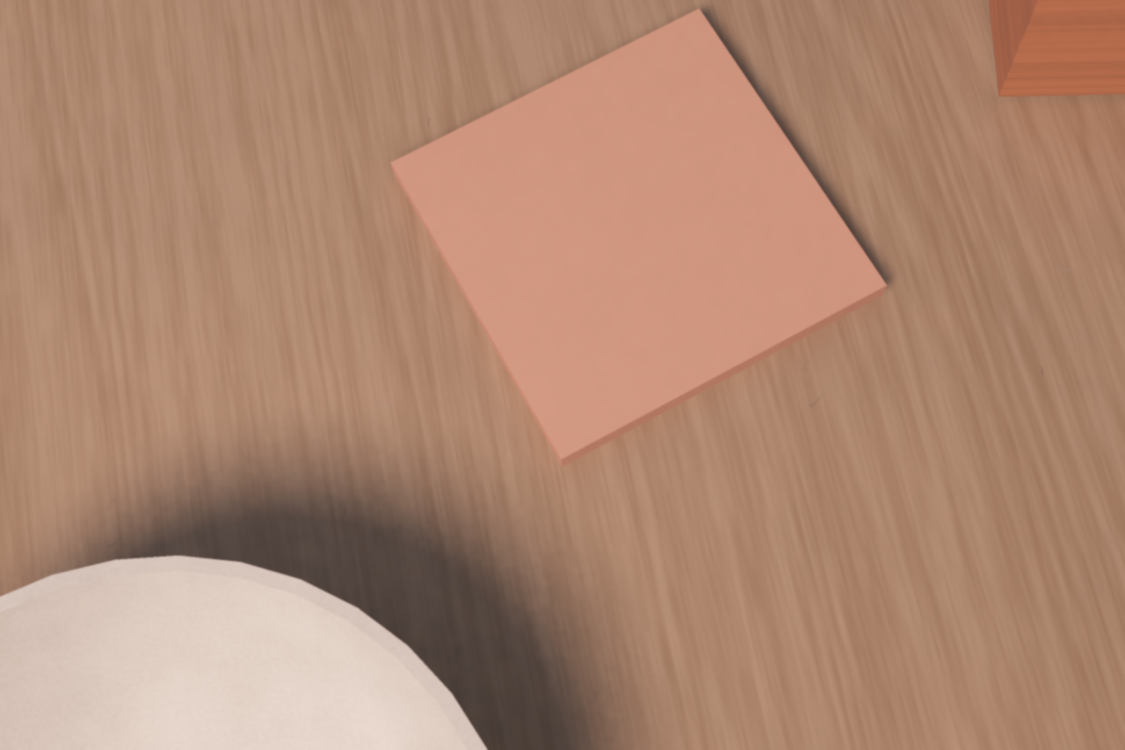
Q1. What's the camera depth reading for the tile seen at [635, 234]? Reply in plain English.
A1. The camera's distance to the tile seen at [635, 234] comes out to 382 millimetres.

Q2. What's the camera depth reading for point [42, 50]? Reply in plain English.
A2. The camera's distance to point [42, 50] comes out to 412 millimetres.

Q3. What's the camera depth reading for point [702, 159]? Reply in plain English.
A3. The camera's distance to point [702, 159] comes out to 388 millimetres.

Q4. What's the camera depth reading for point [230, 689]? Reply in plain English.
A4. The camera's distance to point [230, 689] comes out to 340 millimetres.

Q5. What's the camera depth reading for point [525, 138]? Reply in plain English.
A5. The camera's distance to point [525, 138] comes out to 392 millimetres.

